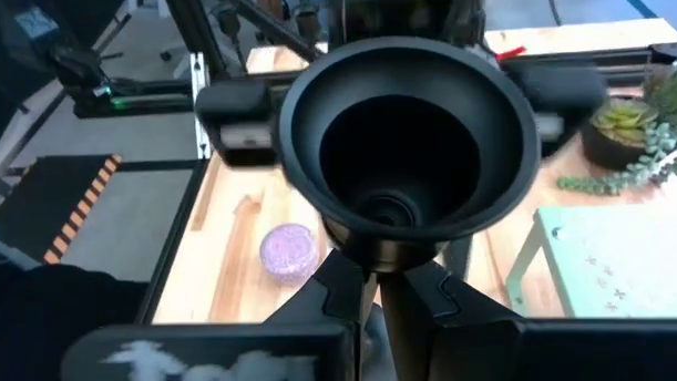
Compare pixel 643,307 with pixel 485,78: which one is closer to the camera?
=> Closer: pixel 485,78
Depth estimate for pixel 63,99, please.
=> Maybe 2.243 m.
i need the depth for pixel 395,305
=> 0.082 m.
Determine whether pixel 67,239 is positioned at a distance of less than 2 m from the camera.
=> Yes.
